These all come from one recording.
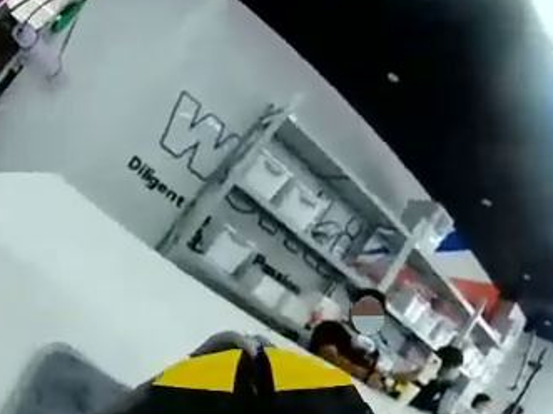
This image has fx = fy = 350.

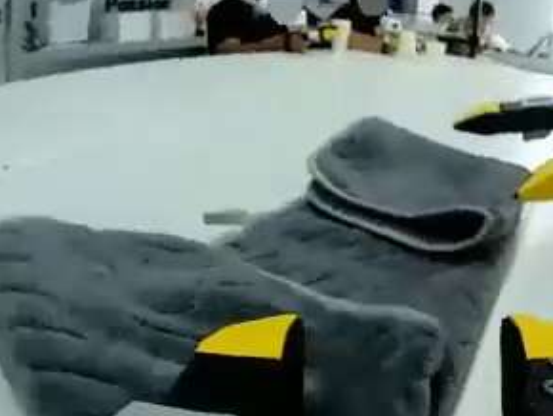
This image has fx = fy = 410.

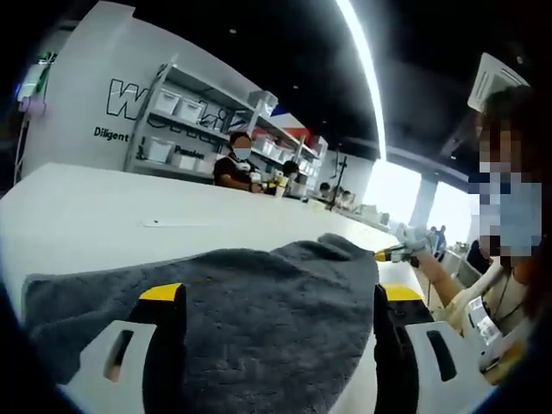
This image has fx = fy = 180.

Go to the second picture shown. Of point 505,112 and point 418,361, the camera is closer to point 418,361.
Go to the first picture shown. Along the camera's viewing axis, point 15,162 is 2.05 metres out.
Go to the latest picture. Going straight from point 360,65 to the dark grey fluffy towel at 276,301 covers 2.92 metres.
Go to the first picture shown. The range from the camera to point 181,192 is 2.69 metres.
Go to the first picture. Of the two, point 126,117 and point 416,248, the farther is point 416,248.
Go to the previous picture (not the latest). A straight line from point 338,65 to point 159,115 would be 0.70 metres long.
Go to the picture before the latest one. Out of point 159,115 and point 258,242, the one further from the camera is point 159,115.
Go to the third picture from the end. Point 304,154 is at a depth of 2.80 metres.
